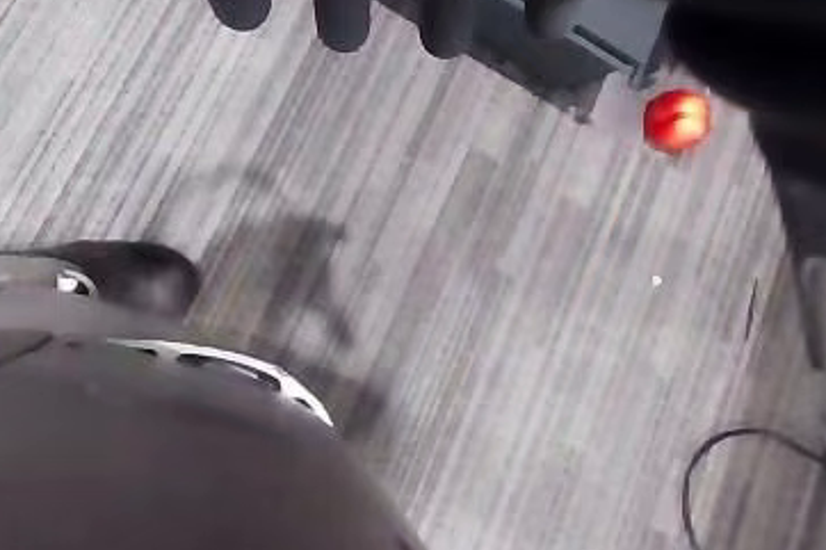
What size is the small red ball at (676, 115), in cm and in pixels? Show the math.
True span ≈ 6.9 cm
Opposite edges: (676, 87), (676, 154)
Apparent span = 154 - 87 = 67 px
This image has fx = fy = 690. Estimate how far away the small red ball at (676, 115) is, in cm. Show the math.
Depth = focal length · true span / apparent span = 690 · 6.9 / 67 = 71.1 cm
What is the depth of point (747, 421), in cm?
75.7
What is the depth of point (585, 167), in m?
0.73
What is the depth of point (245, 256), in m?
0.62
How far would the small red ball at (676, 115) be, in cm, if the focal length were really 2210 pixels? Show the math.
Depth = focal length · true span / apparent span = 2210 · 6.9 / 67 = 227.6 cm
